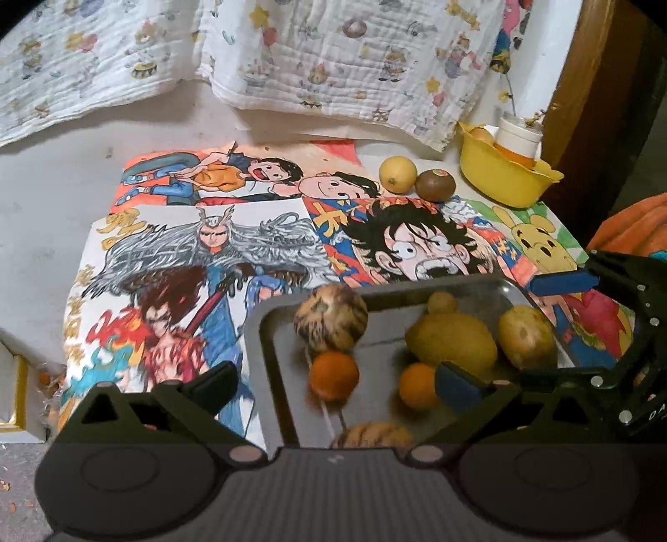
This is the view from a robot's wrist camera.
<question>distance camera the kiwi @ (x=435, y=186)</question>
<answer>About 41.6cm from the camera.</answer>
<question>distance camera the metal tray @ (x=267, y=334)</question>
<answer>About 23.3cm from the camera.</answer>
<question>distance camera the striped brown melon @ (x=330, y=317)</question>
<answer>About 20.9cm from the camera.</answer>
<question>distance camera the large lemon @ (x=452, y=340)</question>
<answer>About 20.8cm from the camera.</answer>
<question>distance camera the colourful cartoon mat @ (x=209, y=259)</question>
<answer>About 27.1cm from the camera.</answer>
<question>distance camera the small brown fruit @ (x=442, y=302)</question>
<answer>About 27.1cm from the camera.</answer>
